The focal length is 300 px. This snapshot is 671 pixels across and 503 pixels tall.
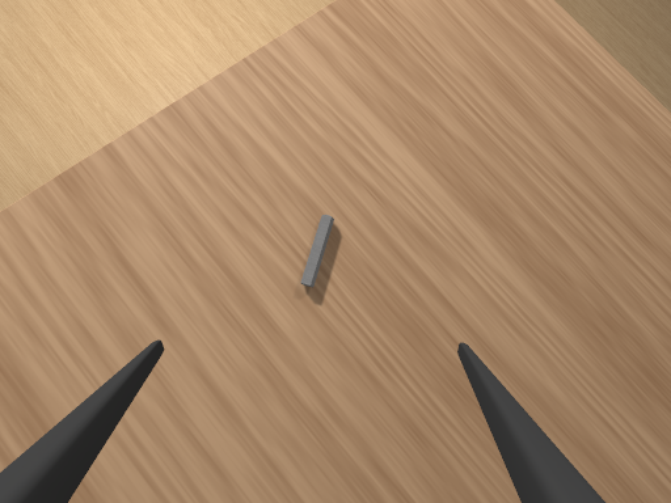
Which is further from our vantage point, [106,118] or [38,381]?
[106,118]

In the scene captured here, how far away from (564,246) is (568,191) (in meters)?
0.04

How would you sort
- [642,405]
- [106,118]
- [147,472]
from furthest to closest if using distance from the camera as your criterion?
[106,118]
[642,405]
[147,472]

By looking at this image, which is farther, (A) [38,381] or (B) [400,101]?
(B) [400,101]

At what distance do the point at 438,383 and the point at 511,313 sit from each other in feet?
0.24

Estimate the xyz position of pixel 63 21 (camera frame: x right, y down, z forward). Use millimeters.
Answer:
(-896, -758, 993)

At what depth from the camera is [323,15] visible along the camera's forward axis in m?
0.24

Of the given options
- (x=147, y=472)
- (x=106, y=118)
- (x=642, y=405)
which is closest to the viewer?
(x=147, y=472)

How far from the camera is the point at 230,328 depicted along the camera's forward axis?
19.4 centimetres

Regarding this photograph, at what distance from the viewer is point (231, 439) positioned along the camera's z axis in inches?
7.20

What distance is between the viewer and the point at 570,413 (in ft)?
0.67

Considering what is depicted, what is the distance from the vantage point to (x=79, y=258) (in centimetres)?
19.3

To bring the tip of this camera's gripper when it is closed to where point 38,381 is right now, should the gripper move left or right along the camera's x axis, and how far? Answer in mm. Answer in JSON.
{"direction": "left", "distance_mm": 167}

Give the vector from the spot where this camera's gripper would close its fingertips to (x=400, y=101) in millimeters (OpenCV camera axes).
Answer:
(60, -151, 132)

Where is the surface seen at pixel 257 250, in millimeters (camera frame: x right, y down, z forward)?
(-53, 0, 205)

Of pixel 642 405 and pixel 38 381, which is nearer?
pixel 38 381

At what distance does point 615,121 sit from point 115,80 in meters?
1.27

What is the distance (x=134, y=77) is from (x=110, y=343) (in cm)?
113.3

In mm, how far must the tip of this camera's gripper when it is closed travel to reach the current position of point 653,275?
281

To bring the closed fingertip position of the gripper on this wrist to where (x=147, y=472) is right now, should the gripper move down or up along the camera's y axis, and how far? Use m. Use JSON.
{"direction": "down", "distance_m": 0.095}

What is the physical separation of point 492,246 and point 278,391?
0.18 meters

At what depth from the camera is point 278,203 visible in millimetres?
213

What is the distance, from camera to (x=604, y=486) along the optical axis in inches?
7.81

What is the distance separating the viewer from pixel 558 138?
0.24 metres

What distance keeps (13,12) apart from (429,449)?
1636 mm

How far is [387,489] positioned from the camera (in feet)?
0.61

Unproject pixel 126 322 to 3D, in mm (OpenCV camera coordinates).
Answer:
(-131, 45, 189)
